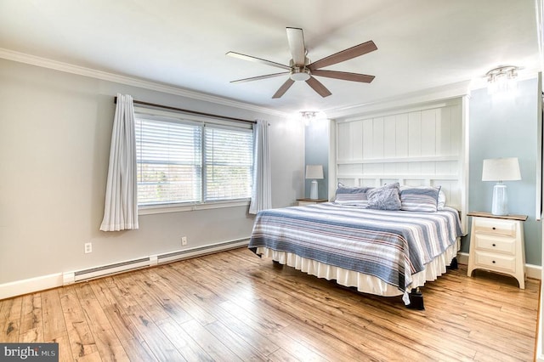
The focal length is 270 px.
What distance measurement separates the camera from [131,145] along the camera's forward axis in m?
3.41

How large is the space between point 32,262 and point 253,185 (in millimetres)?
3047

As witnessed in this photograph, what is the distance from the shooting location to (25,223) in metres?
2.81

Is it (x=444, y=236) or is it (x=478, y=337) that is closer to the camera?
(x=478, y=337)

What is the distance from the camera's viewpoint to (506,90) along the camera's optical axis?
10.9ft

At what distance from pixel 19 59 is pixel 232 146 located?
2752 mm

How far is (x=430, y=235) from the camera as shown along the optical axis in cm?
271

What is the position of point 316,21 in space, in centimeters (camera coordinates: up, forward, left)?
(129, 215, -36)

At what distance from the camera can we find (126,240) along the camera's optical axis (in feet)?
11.4

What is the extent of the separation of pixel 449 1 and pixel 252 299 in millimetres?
2961

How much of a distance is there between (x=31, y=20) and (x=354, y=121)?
4464 mm

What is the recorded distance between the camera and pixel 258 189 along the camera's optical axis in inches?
188

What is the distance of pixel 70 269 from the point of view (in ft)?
10.1

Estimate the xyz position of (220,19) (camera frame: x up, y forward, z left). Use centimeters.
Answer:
(131, 217, 42)

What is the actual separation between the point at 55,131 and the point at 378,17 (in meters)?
3.45

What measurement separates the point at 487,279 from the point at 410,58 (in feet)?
8.85

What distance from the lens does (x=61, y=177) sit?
3.02m

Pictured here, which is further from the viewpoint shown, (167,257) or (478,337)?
(167,257)

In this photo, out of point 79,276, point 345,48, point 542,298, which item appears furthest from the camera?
point 79,276

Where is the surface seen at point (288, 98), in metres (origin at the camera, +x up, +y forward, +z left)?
(1.34, 4.31, -0.27)

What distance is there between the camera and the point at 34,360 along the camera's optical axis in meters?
1.76

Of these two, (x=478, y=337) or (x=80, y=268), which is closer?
(x=478, y=337)

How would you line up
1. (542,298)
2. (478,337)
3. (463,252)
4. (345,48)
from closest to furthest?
(542,298) < (478,337) < (345,48) < (463,252)
